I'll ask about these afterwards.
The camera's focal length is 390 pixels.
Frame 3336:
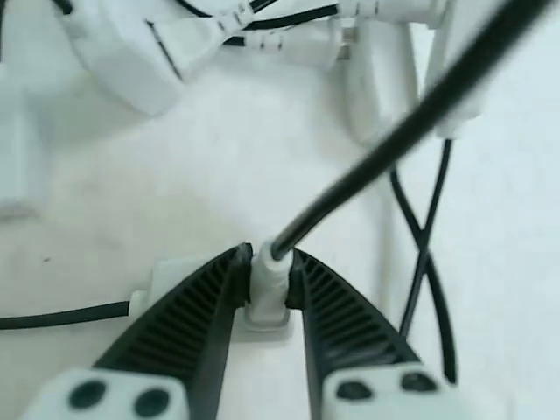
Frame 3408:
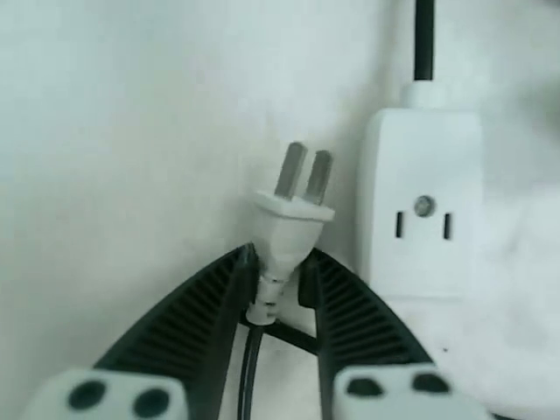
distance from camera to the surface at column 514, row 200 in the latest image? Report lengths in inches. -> The surface at column 514, row 200 in the latest image lies at roughly 4.6 in from the camera.
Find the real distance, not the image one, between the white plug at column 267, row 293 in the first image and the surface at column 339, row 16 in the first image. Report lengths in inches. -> A straight line from the white plug at column 267, row 293 in the first image to the surface at column 339, row 16 in the first image would be 4.4 in long.
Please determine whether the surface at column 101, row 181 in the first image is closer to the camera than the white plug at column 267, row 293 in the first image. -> no
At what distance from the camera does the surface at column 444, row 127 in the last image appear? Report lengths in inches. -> The surface at column 444, row 127 in the last image sits 4.1 in from the camera.
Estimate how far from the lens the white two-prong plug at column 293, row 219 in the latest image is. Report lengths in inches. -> Relative to the camera, the white two-prong plug at column 293, row 219 in the latest image sits at a depth of 4.3 in.
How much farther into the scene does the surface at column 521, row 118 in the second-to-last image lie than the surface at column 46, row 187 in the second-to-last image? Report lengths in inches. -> Measured from the camera, the surface at column 521, row 118 in the second-to-last image sits behind the surface at column 46, row 187 in the second-to-last image by 1.2 in.
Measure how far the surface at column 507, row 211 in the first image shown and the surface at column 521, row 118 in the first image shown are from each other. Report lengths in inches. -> Measured in 3D, the distance from the surface at column 507, row 211 in the first image shown to the surface at column 521, row 118 in the first image shown is 1.9 in.
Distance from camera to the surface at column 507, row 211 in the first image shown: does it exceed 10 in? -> no
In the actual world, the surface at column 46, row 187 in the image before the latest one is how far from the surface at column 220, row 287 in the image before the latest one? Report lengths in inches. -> In the real scene, the surface at column 46, row 187 in the image before the latest one and the surface at column 220, row 287 in the image before the latest one are separated by 3.7 in, point to point.
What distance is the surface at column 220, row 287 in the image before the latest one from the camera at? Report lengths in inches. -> The z-distance from the camera to the surface at column 220, row 287 in the image before the latest one is 4.4 in.
